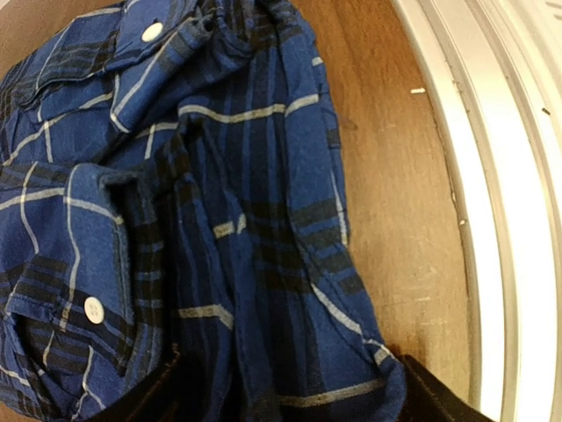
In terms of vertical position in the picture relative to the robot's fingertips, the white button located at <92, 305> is further up.
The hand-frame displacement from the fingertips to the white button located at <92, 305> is 3 inches to the left, 0 inches up and 1 inch forward.
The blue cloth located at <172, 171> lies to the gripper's left.
